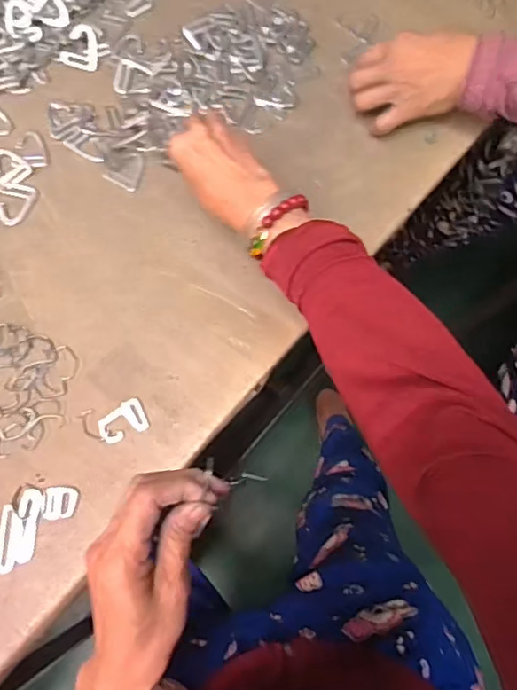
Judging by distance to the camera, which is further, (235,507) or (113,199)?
(235,507)

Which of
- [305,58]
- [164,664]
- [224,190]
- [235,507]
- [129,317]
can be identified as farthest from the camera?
[235,507]

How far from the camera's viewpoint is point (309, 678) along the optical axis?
475 mm

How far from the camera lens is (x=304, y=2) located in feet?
2.121

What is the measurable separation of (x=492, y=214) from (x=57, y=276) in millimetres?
682

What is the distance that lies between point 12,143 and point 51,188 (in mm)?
70

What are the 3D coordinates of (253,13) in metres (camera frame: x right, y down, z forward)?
(-0.006, -0.360, 0.636)

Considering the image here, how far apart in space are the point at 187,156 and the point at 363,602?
1.513 feet

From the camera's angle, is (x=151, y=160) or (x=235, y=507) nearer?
(x=151, y=160)

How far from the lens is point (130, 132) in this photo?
0.587 m

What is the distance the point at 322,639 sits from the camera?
0.550 metres

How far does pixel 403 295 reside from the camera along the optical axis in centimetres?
39.9

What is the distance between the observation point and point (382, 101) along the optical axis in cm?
56.2

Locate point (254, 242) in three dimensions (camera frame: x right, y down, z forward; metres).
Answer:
(-0.004, -0.080, 0.455)

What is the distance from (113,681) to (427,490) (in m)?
0.201

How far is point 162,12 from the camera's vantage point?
25.06 inches

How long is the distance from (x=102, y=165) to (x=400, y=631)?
53.9cm

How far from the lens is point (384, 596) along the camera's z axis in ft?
1.929

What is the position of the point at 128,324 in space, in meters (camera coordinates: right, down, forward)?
(-0.122, -0.020, 0.543)

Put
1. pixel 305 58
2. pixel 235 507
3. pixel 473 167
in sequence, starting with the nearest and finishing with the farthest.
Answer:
pixel 305 58 < pixel 473 167 < pixel 235 507

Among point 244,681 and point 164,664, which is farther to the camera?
point 244,681

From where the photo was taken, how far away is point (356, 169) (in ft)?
1.915

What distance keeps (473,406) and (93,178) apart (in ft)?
1.424
